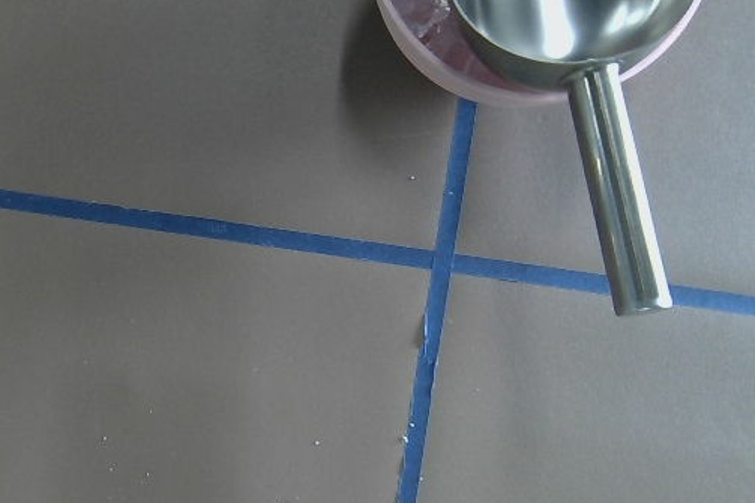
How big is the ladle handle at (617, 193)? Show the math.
Real span ≈ 9.5 cm
Opposite edges: (589, 69), (644, 312)
Apparent span = √((644 − 589)² + (312 − 69)²) = 249 px
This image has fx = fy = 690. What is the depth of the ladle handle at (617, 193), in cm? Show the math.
Distance = focal length × real span ÷ apparent span = 690 × 9.5 ÷ 249 = 26.3 cm
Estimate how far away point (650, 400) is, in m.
0.36
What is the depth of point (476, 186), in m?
0.36
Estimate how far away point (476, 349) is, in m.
0.37
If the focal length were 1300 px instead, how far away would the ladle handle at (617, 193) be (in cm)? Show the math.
Distance = focal length × real span ÷ apparent span = 1300 × 9.5 ÷ 249 = 49.6 cm
